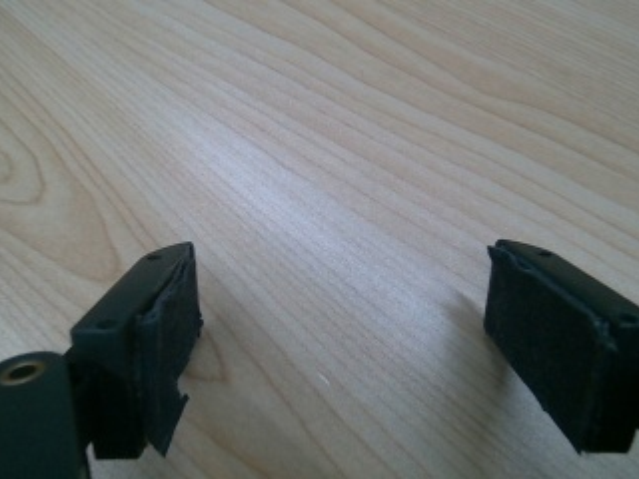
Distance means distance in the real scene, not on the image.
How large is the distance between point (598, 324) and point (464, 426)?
0.149ft

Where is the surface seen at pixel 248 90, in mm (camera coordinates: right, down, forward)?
(-24, -50, 146)

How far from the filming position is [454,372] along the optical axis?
0.332 ft

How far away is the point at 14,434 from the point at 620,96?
0.184 metres

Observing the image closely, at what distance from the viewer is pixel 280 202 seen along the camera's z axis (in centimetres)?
12.4

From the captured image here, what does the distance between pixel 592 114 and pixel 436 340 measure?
3.87 inches

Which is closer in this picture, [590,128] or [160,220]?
[160,220]

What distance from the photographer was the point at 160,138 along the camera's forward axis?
13.5 centimetres

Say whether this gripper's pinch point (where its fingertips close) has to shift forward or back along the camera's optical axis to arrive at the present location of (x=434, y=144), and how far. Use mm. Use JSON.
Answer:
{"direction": "forward", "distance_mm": 24}

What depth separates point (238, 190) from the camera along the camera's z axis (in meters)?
0.125

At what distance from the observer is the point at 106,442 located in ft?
0.203

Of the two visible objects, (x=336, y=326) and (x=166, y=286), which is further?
(x=336, y=326)

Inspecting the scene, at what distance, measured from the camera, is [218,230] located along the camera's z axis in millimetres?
119

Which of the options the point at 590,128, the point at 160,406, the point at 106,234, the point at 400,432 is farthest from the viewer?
the point at 590,128

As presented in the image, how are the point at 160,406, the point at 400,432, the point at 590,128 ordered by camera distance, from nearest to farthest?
1. the point at 160,406
2. the point at 400,432
3. the point at 590,128

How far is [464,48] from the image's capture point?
6.28 inches

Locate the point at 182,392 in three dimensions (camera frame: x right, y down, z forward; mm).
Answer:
(-31, 35, 97)

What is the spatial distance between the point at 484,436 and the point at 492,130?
0.092 metres

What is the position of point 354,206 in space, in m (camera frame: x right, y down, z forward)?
(0.010, -0.009, 0.124)

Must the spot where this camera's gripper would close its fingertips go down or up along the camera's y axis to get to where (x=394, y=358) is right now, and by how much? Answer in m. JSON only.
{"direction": "down", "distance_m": 0.021}

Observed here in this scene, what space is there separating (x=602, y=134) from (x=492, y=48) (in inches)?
1.94

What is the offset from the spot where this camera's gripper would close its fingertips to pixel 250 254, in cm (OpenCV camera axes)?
(-2.4, -0.2, 0.2)

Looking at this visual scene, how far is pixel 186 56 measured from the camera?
15.4 cm

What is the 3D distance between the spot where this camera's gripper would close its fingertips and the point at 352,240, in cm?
0.9

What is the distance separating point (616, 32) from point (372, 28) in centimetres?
9.3

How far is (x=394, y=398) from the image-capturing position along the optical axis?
0.098m

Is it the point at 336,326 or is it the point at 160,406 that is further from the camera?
the point at 336,326
